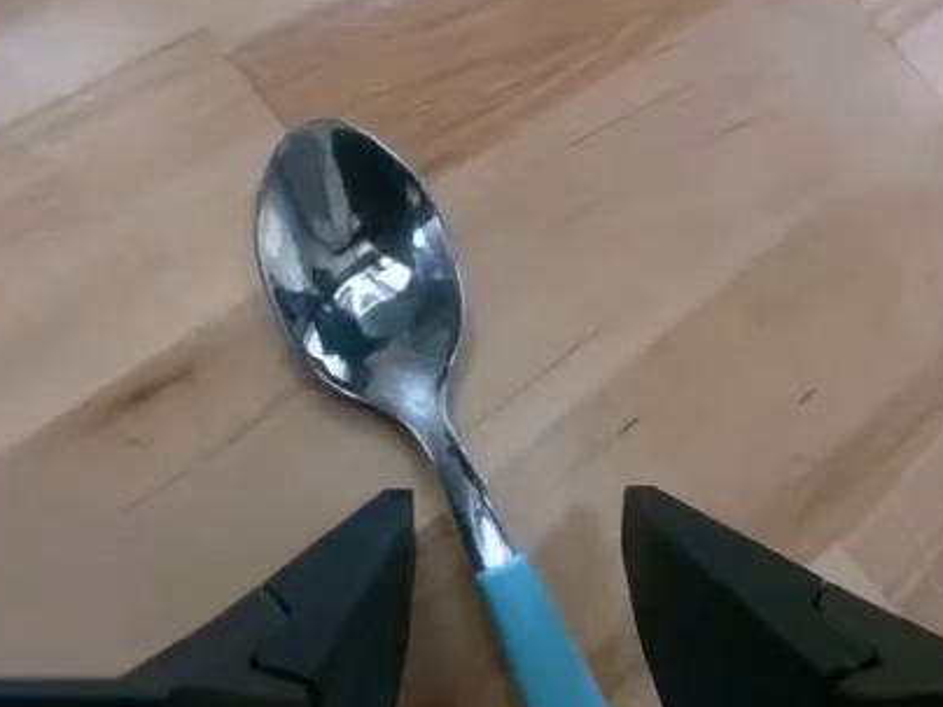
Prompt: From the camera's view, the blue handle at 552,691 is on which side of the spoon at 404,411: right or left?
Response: Right.

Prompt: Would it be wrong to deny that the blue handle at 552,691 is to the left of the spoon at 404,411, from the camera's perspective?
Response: No.

